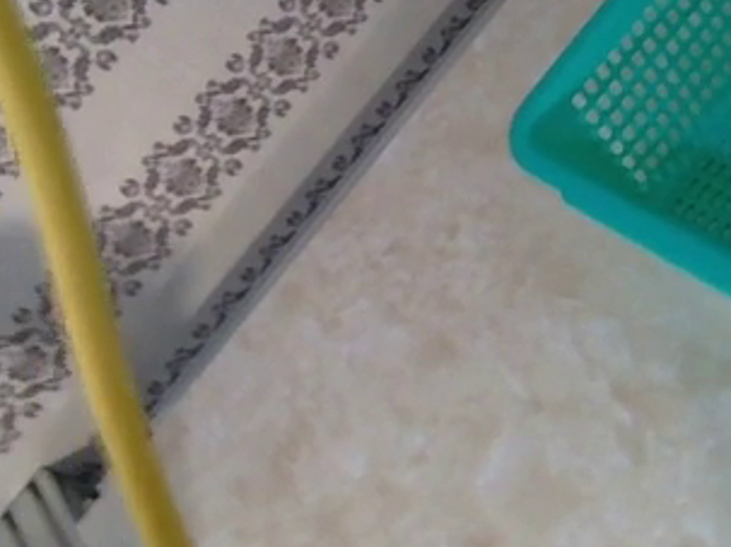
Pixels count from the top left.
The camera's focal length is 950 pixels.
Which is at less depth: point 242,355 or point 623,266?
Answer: point 623,266
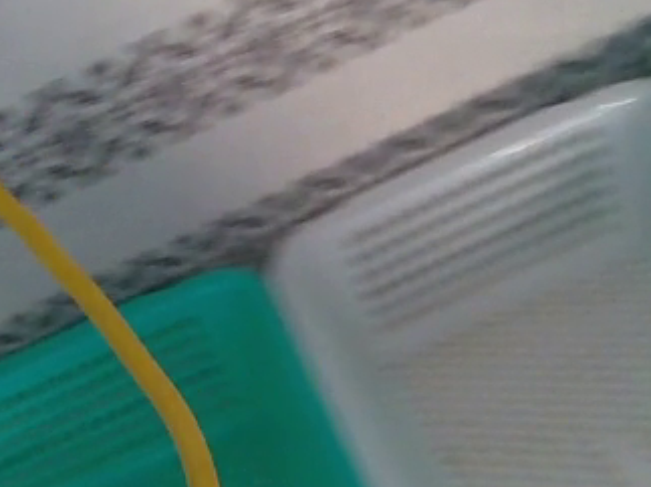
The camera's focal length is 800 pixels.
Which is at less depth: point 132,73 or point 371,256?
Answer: point 132,73
